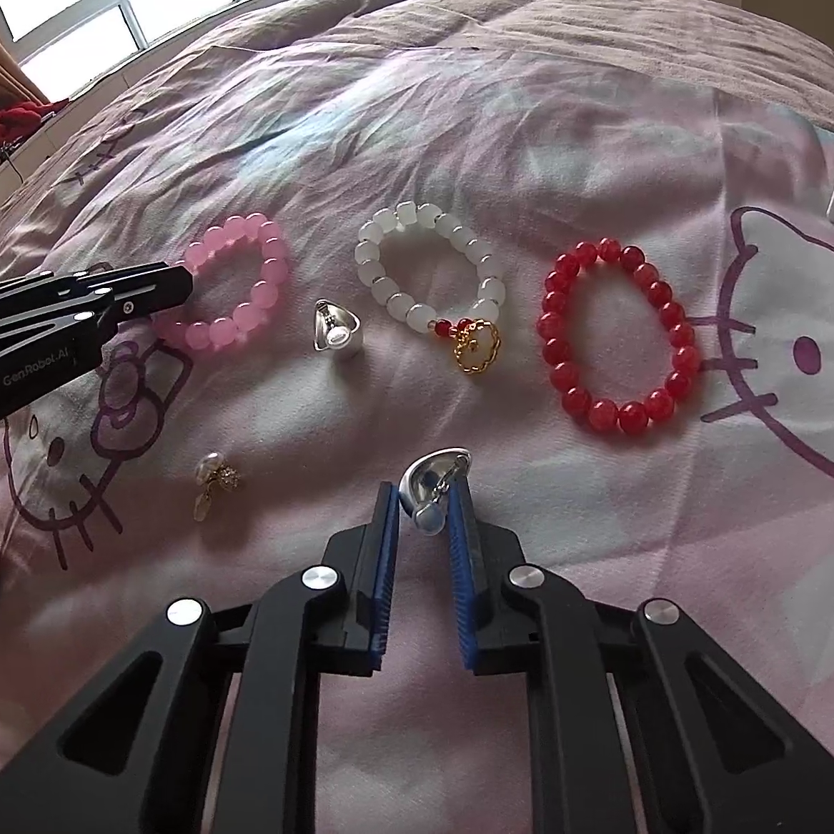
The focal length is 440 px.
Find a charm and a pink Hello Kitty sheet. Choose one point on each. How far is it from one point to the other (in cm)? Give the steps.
Charm: pixel (479, 339), depth: about 14.9 cm
Pink Hello Kitty sheet: pixel (776, 509), depth: about 9.4 cm
Difference in the image plane: about 10.0 cm
Depth difference = 14.9 - 9.4 = 5.5 cm
Total distance = sqrt(difference in the image plane^2 + depth difference^2) = sqrt(10.0^2 + 5.5^2) = 11.4 cm
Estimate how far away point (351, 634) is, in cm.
6.9
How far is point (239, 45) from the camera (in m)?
0.365
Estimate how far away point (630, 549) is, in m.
0.106
